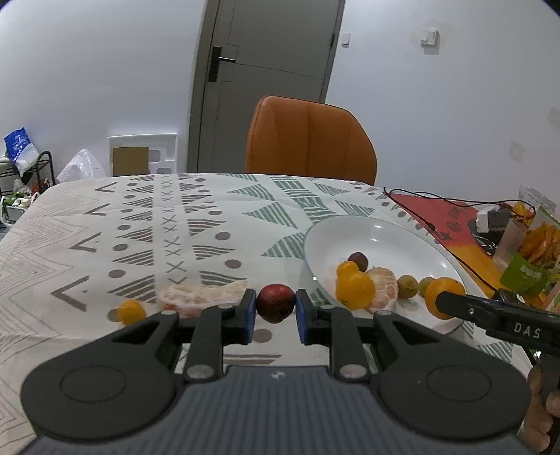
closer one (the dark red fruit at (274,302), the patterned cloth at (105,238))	the dark red fruit
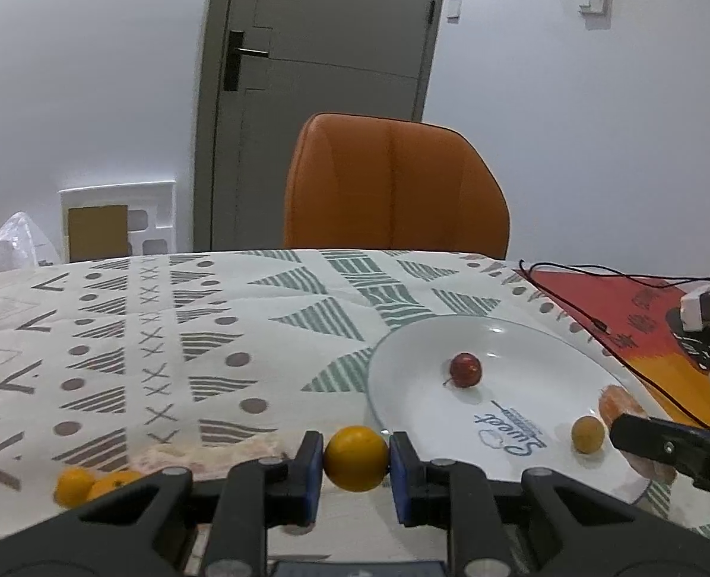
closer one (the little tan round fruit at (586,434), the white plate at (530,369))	the little tan round fruit
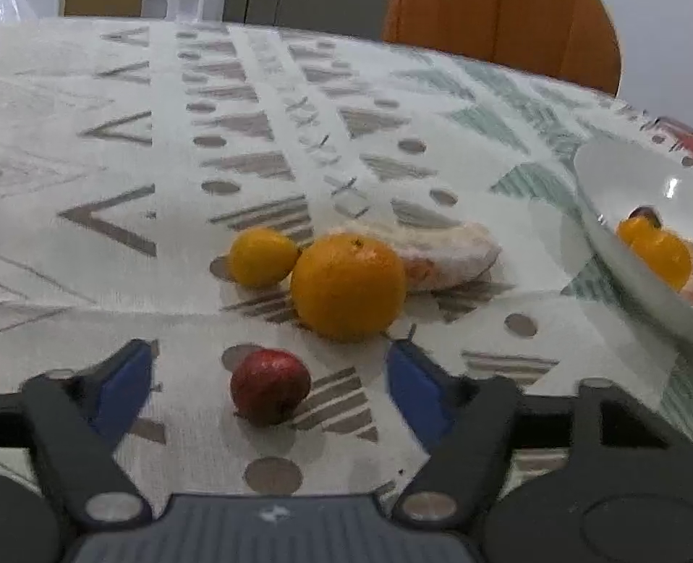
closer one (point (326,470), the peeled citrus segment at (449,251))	point (326,470)
